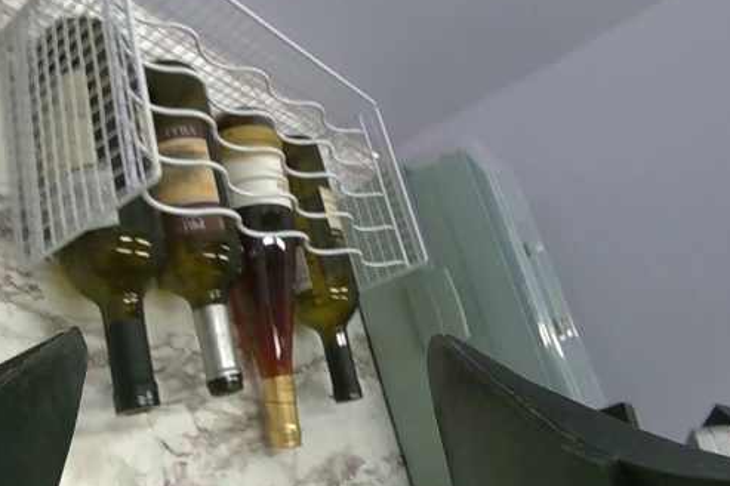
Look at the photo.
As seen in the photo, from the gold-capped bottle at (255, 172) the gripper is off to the right.
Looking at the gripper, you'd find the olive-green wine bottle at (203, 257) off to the left in this shot.
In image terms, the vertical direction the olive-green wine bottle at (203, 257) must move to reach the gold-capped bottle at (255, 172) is up.
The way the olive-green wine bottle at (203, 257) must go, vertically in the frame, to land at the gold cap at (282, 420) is down.
